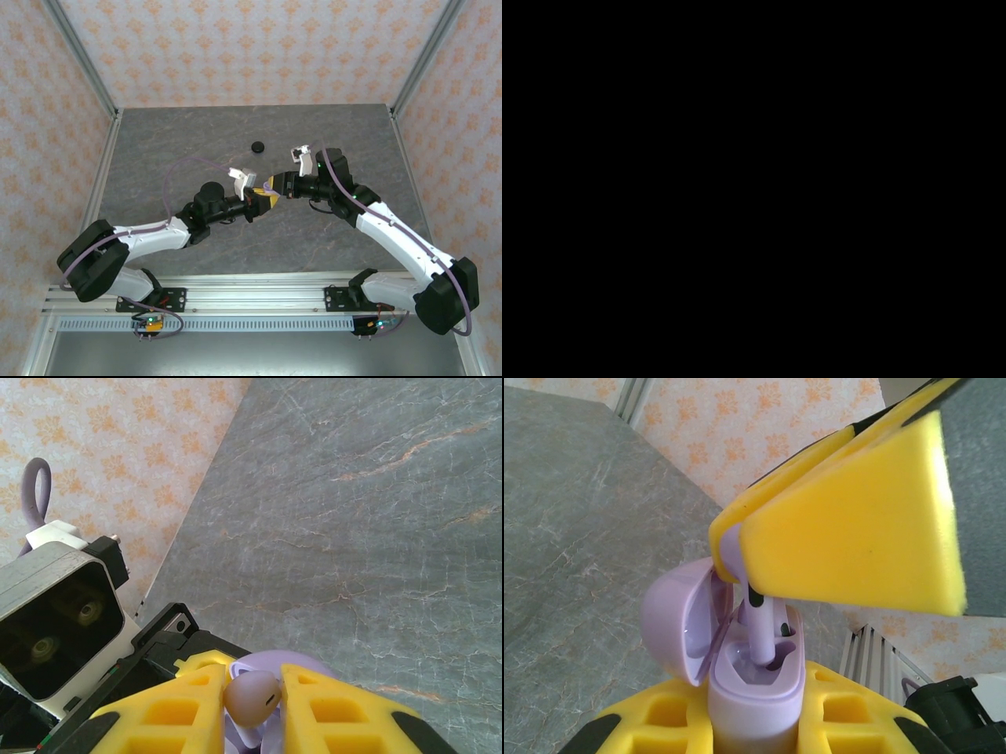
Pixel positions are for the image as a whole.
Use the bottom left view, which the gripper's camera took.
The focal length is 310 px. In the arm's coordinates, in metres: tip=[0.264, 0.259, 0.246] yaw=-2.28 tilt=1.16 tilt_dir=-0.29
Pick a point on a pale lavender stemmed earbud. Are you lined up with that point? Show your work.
Pale lavender stemmed earbud: at (251, 695)
Going straight down, the gripper lands at: (255, 678)
Offset right in the picture ≈ 0.005 m
Offset up in the picture ≈ -0.005 m
Picture right, in the arm's axes = (cos(yaw), sin(yaw)) = (cos(-2.28), sin(-2.28)) = (-0.651, -0.759)
Picture up, in the arm's axes = (-sin(yaw), cos(yaw)) = (0.759, -0.651)
Move = offset right × picture right + offset up × picture up = 0.005 × (-0.651, -0.759) + (-0.005) × (0.759, -0.651) = (-0.007, -0.001) m
Target = tip + move = (0.264, 0.259) + (-0.007, -0.001) = (0.257, 0.258) m
Length of the move = √((-0.007)² + (-0.001)²) = 0.007 m
Lined up (within 0.02 m)? 0.007 < 0.02, so yes
